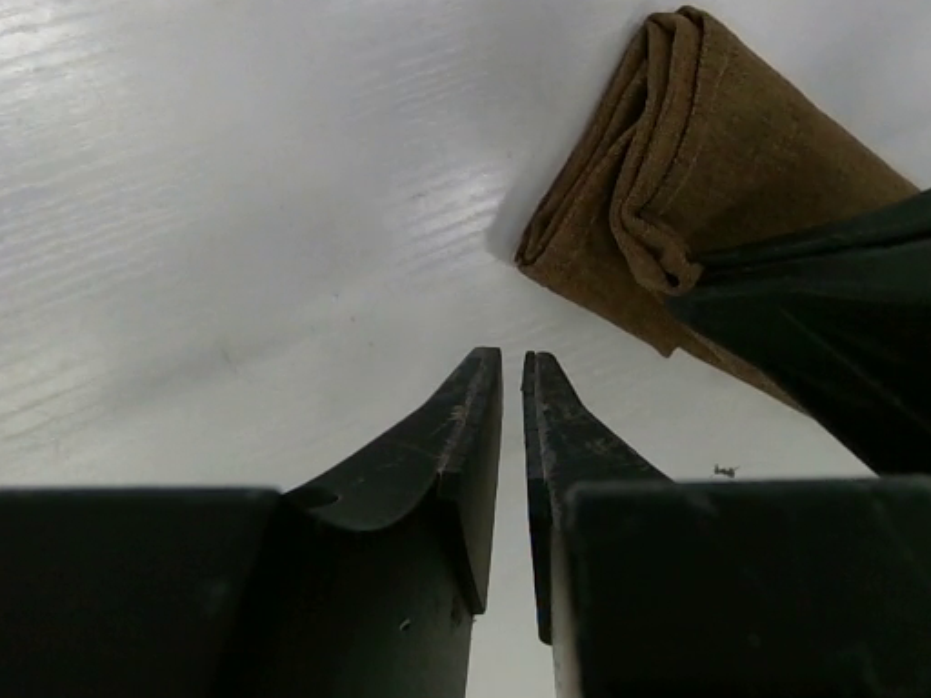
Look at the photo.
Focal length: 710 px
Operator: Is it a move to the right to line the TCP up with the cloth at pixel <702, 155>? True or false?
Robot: true
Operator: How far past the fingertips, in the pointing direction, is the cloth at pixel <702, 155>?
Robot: roughly 7.0 centimetres
